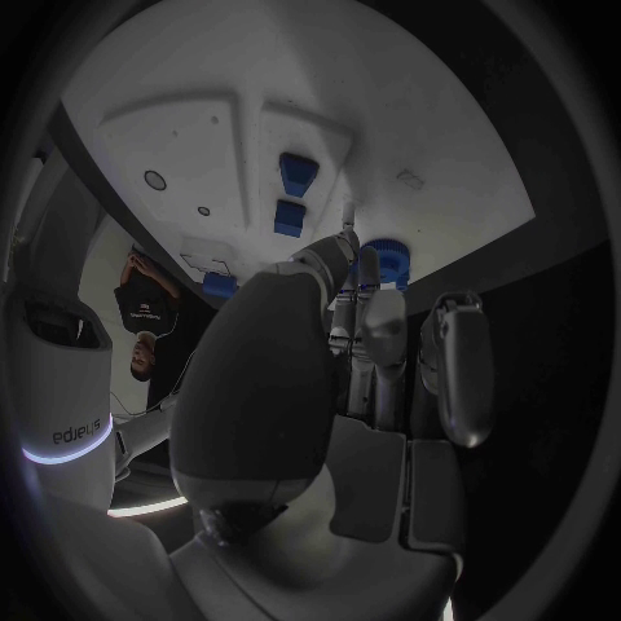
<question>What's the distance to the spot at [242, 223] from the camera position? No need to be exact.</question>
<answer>~15 cm.</answer>
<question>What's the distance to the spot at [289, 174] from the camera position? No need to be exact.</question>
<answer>~9 cm.</answer>
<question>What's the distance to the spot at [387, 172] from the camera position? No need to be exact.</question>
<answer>~10 cm.</answer>
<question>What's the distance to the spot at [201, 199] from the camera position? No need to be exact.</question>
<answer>~12 cm.</answer>
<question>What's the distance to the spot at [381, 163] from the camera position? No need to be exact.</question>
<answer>~9 cm.</answer>
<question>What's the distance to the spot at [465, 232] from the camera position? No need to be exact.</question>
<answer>~12 cm.</answer>
